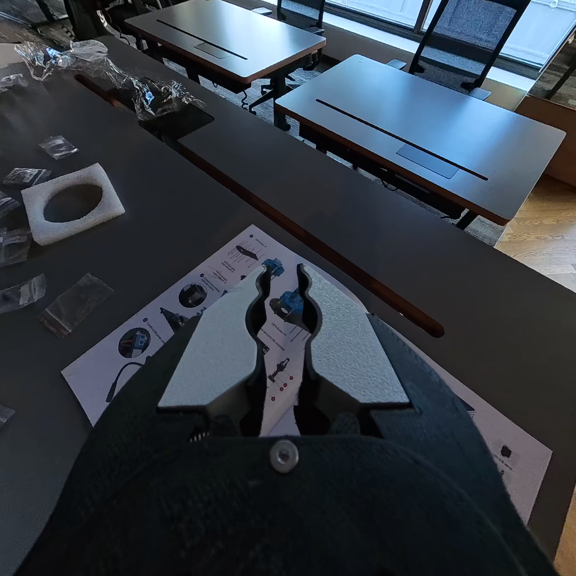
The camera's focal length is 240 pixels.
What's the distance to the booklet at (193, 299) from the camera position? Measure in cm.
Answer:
30.2 centimetres.
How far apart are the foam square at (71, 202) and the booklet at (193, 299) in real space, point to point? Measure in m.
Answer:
0.272 metres.
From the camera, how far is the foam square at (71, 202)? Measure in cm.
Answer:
37.5 centimetres.
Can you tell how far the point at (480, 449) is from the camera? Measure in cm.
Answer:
5.5 centimetres.
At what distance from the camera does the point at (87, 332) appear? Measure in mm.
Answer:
281 millimetres.
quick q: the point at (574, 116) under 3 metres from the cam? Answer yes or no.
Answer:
Yes.
